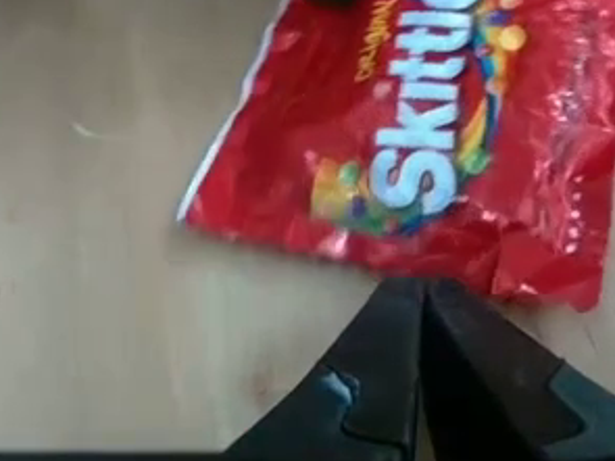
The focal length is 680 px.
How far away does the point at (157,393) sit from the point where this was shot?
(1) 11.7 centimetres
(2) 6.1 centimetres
1
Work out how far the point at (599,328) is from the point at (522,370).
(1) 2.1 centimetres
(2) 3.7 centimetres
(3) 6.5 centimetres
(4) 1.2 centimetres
2
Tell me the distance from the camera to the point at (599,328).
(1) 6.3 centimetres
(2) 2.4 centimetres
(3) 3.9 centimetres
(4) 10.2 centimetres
4
